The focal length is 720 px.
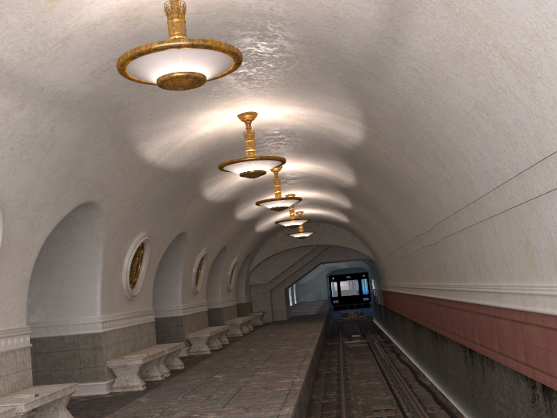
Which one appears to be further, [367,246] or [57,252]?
[367,246]

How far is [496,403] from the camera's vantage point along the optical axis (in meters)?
9.43

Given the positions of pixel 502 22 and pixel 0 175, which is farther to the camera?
pixel 0 175

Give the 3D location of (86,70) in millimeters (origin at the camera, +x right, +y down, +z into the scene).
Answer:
(-1897, -1368, 7064)

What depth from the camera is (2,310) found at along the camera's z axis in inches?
311

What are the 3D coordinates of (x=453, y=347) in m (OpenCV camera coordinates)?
(3.08, 2.45, 12.73)

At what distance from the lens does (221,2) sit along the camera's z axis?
6509 mm

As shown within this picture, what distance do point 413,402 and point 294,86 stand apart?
275 inches

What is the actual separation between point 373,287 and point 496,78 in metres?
32.2

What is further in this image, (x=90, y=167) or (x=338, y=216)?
(x=338, y=216)

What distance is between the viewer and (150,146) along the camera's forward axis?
33.6 feet

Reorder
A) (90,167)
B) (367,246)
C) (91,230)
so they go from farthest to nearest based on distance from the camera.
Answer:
(367,246) → (91,230) → (90,167)

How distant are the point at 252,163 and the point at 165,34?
343cm

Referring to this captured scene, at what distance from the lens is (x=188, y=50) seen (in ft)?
17.6

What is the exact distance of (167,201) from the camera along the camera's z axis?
1319 cm

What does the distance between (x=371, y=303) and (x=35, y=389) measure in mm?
27718

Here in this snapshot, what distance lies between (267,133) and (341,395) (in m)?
6.00

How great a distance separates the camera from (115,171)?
32.7 ft

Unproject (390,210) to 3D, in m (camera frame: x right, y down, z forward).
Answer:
(2.37, 0.03, 15.41)

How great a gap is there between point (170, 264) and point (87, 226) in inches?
252

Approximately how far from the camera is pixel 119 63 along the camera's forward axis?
553 centimetres

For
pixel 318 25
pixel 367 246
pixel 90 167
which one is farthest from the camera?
pixel 367 246

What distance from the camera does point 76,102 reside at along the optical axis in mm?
7518
